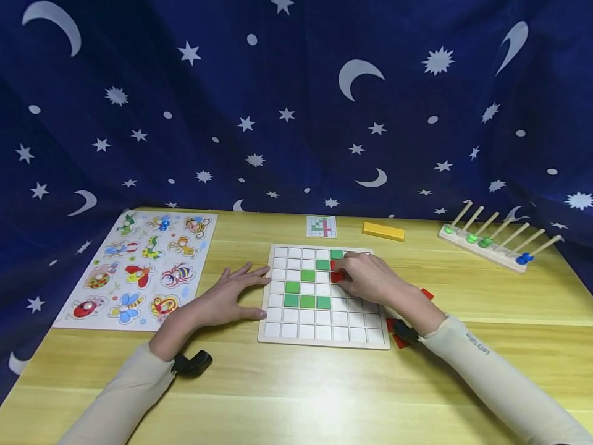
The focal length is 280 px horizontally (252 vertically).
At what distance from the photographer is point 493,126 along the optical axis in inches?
18.70

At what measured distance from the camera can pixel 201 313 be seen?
425mm

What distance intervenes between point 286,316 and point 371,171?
344mm

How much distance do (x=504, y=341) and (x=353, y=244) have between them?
1.041 feet

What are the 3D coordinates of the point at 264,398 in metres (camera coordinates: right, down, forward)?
(-0.047, 0.287, 0.417)

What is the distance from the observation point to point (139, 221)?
25.52 inches

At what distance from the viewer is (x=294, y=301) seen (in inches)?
20.73

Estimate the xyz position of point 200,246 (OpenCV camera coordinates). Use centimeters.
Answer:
(-20.6, 5.7, 60.6)

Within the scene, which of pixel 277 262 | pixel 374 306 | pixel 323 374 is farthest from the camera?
pixel 277 262

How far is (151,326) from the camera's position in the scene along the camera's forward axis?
1.593ft

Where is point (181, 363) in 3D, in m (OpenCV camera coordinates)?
(-0.173, 0.235, 0.425)

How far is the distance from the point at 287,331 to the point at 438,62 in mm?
489

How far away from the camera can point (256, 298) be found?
1.729 ft

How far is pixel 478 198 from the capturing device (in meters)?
0.60

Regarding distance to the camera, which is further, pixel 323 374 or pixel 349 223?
pixel 349 223

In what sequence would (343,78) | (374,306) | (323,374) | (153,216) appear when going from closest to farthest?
(343,78), (323,374), (374,306), (153,216)

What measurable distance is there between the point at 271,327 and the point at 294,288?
0.289 ft

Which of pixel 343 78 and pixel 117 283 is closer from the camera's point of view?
pixel 343 78

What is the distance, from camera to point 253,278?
509 millimetres

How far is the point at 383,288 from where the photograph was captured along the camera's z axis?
441mm

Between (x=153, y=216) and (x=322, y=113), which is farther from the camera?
(x=153, y=216)

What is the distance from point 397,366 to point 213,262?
389 millimetres

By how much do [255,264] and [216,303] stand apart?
146 mm
